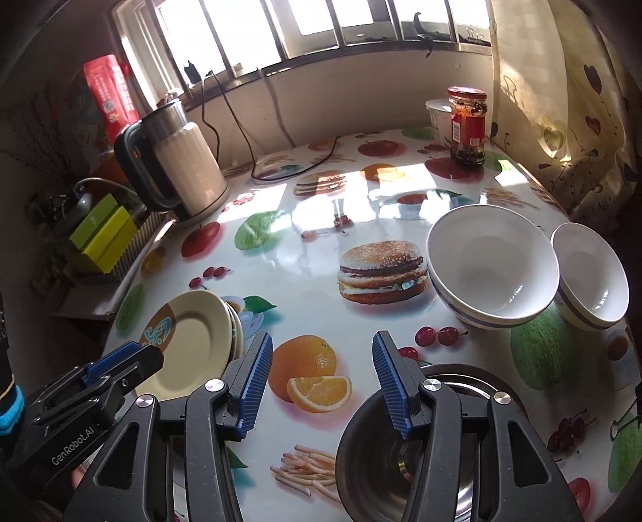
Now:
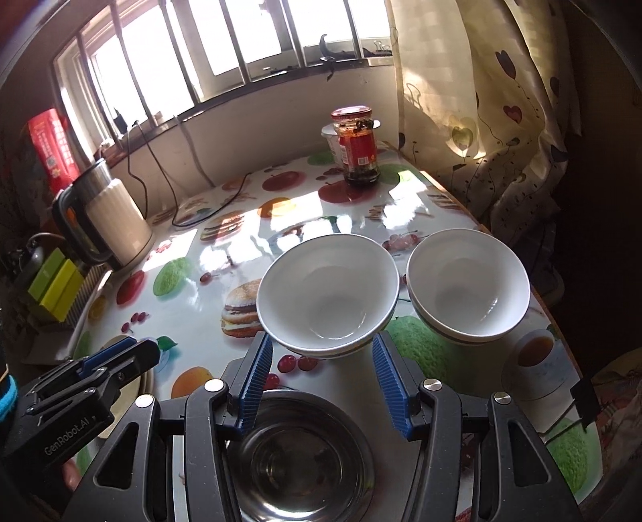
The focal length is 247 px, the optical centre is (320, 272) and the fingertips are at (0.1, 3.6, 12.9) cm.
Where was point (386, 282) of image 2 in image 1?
[534, 262]
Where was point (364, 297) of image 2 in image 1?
[509, 275]
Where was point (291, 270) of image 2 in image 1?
[447, 235]
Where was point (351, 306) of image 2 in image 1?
[496, 282]
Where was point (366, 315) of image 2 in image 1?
[518, 292]
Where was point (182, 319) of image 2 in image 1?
[278, 278]
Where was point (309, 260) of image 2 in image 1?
[466, 228]
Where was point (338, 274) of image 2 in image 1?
[492, 247]
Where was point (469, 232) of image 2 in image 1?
[586, 229]
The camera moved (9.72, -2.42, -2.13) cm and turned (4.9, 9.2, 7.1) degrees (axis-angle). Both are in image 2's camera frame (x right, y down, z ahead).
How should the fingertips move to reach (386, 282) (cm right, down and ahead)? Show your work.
In image 1: (534, 262)
Lens distortion: too large to triangulate
Estimated depth ≈ 18.3 cm
Right of the camera = (x - centre x) * depth / focal length = (386 - 320) * 18.3 / 247 = 4.9 cm
Down from the camera = (y - centre y) * depth / focal length = (282 - 272) * 18.3 / 247 = 0.7 cm
From the fingertips = (right, down, depth) - fingertips = (4.9, 0.7, 18.3) - (0.1, 3.6, 12.9) = (4.8, -2.9, 5.4) cm
Would the fingertips close on that exact spot? no
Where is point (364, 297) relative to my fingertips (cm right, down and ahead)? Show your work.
In image 1: (509, 275)
Lens distortion: too large to triangulate
Estimated depth ≈ 20.6 cm
Right of the camera = (x - centre x) * depth / focal length = (364 - 320) * 20.6 / 247 = 3.7 cm
Down from the camera = (y - centre y) * depth / focal length = (297 - 272) * 20.6 / 247 = 2.1 cm
From the fingertips = (right, down, depth) - fingertips = (3.7, 2.1, 20.6) - (0.1, 3.6, 12.9) = (3.6, -1.5, 7.7) cm
Would the fingertips close on that exact spot? no
